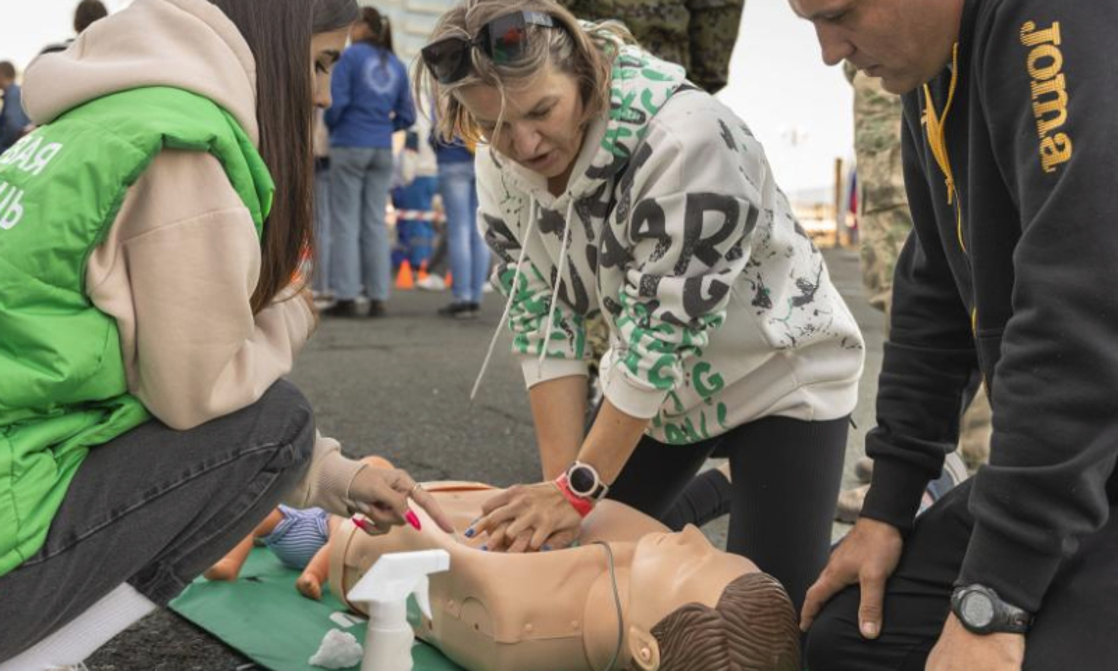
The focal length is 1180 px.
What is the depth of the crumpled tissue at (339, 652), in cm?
184.7
